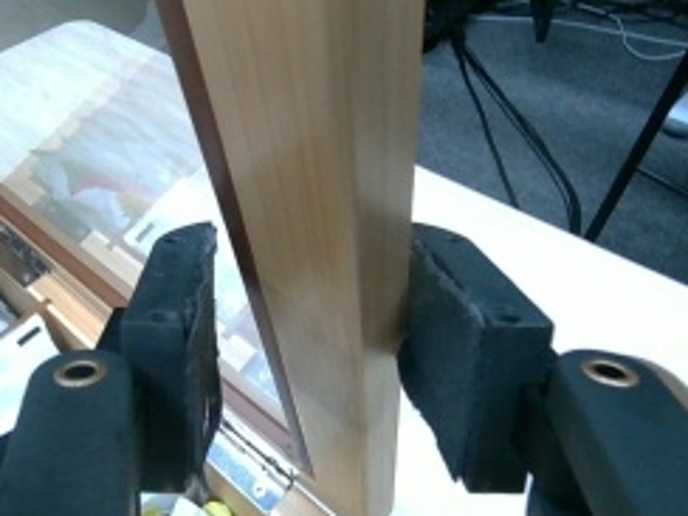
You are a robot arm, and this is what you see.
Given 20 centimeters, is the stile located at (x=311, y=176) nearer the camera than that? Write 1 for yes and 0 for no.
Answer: 1
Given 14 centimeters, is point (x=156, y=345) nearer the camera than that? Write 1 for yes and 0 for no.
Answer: 1
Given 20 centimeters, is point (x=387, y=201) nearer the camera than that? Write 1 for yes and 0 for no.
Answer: 1
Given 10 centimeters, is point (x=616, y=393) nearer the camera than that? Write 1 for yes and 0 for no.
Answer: 1
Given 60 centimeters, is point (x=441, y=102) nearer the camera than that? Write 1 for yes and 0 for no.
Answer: 0
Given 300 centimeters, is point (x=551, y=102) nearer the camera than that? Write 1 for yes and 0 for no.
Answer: 1
